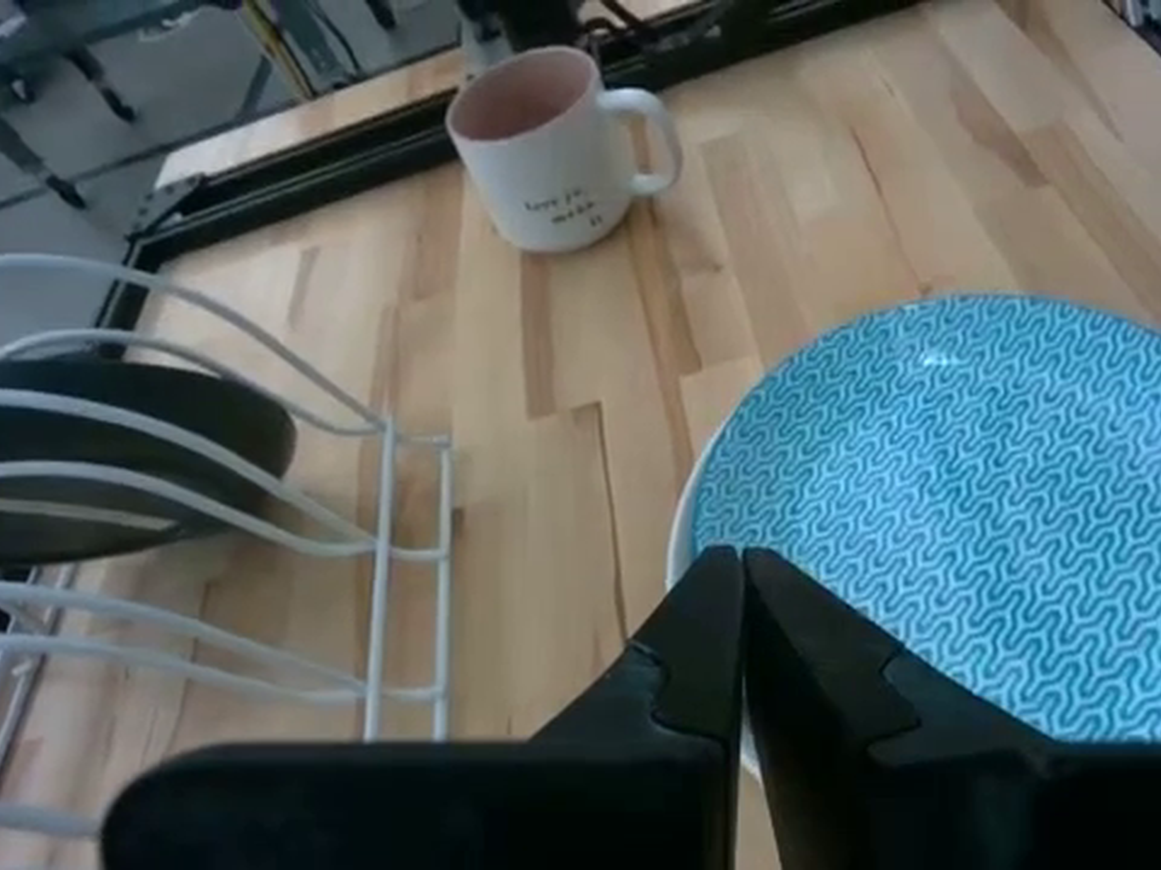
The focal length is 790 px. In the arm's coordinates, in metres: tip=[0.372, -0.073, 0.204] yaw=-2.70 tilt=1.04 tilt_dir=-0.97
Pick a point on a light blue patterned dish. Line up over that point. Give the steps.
Light blue patterned dish: at (992, 457)
Spot straight below the gripper: (857, 866)
Offset right in the image ≈ 0.076 m
Offset up in the image ≈ 0.139 m
Image right, in the arm's axes = (cos(yaw), sin(yaw)) = (cos(-2.70), sin(-2.70)) = (-0.904, -0.427)
Image up, in the arm's axes = (-sin(yaw), cos(yaw)) = (0.427, -0.904)
Move = offset right · image right + offset up · image up = 0.076 · (-0.904, -0.427) + 0.139 · (0.427, -0.904) = (-0.009, -0.158) m
Goal = tip + move = (0.372, -0.073) + (-0.009, -0.158) = (0.363, -0.231) m
Length of the move = √((-0.009)² + (-0.158)²) = 0.158 m
Already lined up (within 0.02 m)? 0.158 ≥ 0.02, so no
